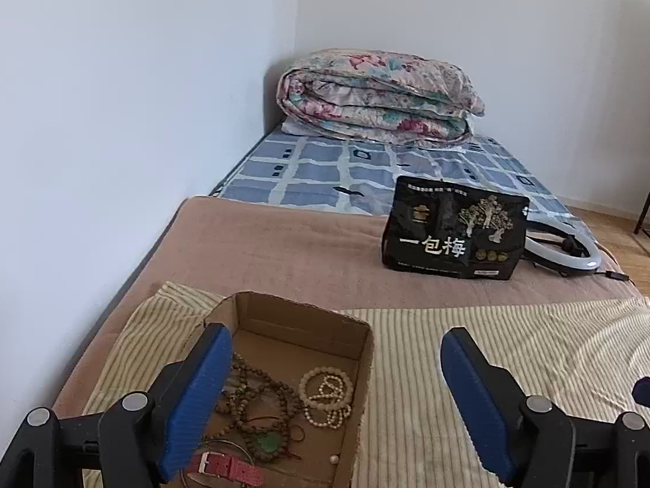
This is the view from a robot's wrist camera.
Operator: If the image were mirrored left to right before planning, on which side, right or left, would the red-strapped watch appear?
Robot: Right.
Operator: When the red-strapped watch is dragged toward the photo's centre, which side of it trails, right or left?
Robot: Left.
